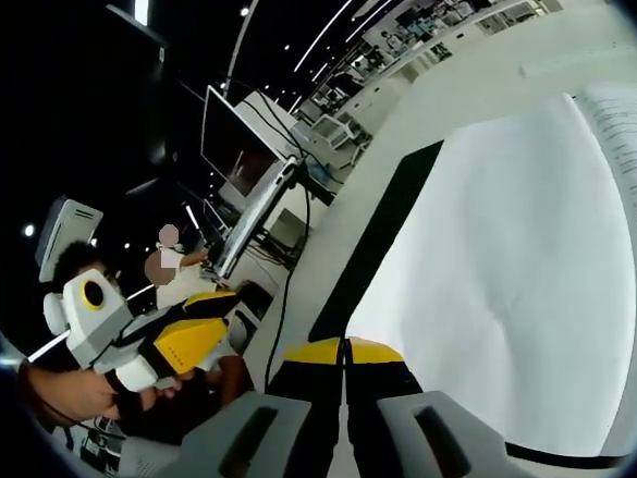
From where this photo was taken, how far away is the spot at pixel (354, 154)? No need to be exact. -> 3082 millimeters
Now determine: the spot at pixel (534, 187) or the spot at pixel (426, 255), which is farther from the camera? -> the spot at pixel (426, 255)
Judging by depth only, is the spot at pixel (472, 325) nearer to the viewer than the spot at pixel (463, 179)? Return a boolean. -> true
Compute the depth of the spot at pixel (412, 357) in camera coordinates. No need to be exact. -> 131 millimeters
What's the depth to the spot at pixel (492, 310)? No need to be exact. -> 102 millimeters
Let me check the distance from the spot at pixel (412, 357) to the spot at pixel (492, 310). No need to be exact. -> 62 millimeters
